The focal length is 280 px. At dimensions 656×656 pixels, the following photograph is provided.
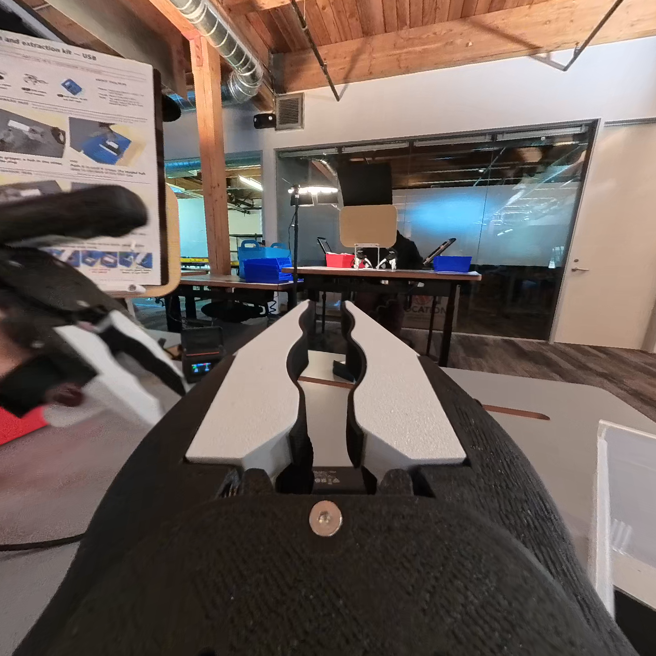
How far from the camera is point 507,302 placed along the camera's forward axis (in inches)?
138.72

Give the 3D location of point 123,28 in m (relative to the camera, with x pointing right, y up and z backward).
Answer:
(-1.572, 2.303, -2.116)

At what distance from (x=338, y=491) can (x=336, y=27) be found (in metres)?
4.465

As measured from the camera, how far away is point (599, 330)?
3.278 meters

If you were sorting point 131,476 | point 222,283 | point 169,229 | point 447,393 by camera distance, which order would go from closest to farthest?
point 131,476 < point 447,393 < point 169,229 < point 222,283

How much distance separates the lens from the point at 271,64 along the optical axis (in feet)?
11.514

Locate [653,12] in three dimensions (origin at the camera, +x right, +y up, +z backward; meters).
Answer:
(2.968, 2.875, -2.507)

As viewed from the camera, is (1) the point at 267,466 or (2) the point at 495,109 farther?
(2) the point at 495,109

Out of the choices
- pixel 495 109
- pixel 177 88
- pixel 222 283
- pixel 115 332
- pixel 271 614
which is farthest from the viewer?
pixel 495 109

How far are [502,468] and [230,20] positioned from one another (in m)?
3.369

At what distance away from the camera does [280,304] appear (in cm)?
393.1

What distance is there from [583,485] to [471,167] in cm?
393.9

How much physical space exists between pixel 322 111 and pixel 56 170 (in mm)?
3972

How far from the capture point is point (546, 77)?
113.37 inches

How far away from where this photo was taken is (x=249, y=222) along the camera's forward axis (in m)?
4.573

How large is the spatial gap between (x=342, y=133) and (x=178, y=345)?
12.610 feet

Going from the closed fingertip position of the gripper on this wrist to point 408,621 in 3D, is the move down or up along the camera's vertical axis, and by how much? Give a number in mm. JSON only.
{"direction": "down", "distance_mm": 55}

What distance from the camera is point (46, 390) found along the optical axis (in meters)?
0.182

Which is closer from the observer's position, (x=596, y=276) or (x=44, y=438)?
(x=44, y=438)

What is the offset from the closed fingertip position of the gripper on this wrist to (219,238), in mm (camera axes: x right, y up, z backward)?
(-1149, 932, -2770)

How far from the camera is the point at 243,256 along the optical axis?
7.576 feet

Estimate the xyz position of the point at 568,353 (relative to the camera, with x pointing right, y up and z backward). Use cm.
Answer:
(263.3, -28.3, -301.5)

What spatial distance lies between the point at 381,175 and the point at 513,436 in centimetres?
142.0

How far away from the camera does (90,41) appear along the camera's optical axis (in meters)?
2.979

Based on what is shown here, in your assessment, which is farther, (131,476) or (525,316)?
(525,316)

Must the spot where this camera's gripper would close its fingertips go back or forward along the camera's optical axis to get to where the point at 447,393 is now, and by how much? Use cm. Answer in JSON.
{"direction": "back", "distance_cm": 7.2}

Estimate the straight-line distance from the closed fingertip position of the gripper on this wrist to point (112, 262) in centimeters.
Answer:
54.6
